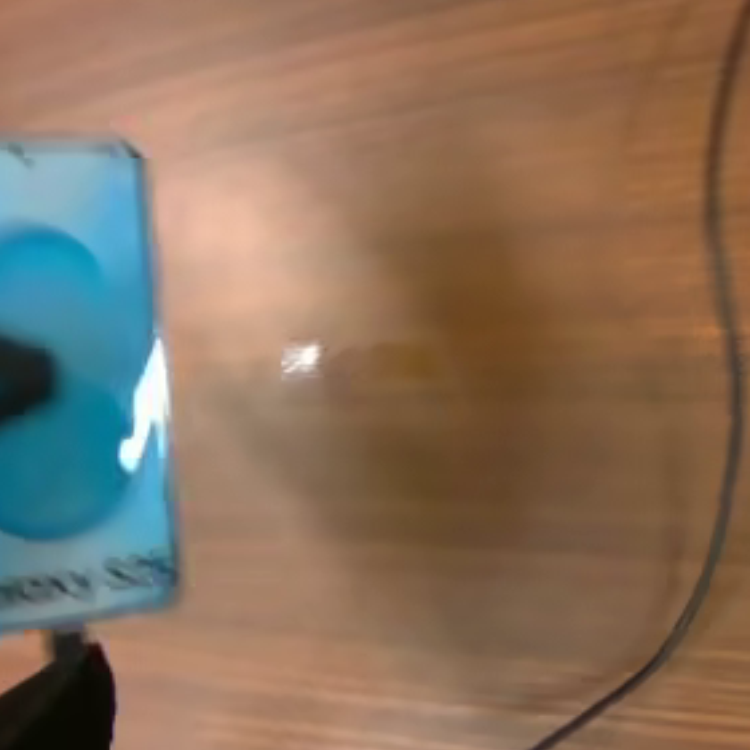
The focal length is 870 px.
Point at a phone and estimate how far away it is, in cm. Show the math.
Location: (20, 210)
Edge pixels: (18, 140), (61, 629)
Span in pixels = sqrt((61 - 18)**2 + (629 - 140)**2) = 491 px
Physical span ~ 14.5 cm
Distance = focal length * physical span / span in pixels = 870 * 14.5 / 491 = 25.7 cm
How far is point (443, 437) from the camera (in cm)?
38.2
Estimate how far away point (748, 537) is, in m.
0.335
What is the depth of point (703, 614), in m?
0.342
